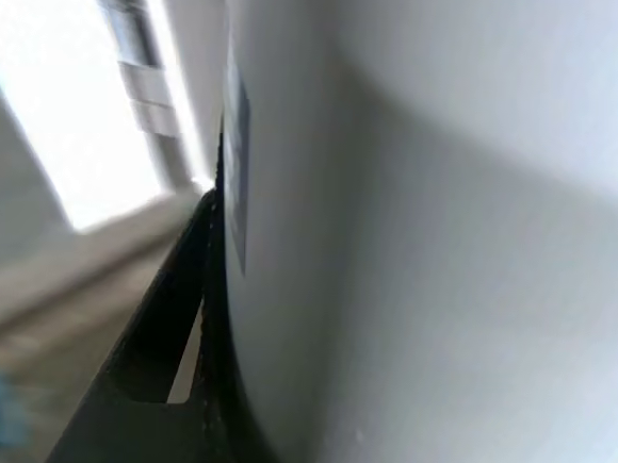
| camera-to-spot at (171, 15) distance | 32.6 cm |
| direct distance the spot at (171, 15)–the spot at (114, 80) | 6.5 cm |
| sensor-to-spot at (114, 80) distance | 37.3 cm |
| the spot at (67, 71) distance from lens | 35.7 cm |
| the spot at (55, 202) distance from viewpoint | 38.2 cm |
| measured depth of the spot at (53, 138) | 36.6 cm |
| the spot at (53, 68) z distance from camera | 35.2 cm |
